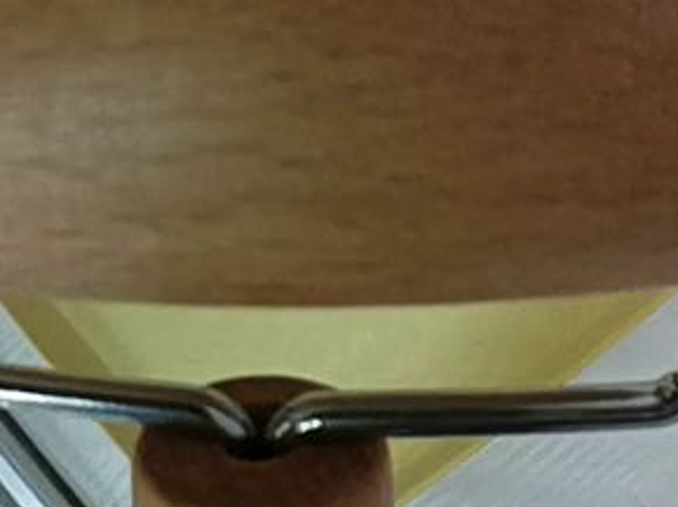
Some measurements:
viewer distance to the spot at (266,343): 233 millimeters
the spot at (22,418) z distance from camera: 259 millimeters
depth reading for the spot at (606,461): 235 millimeters
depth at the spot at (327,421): 78 millimeters
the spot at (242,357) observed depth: 235 millimeters
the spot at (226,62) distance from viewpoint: 52 millimeters
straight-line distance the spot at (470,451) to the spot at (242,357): 74 millimeters
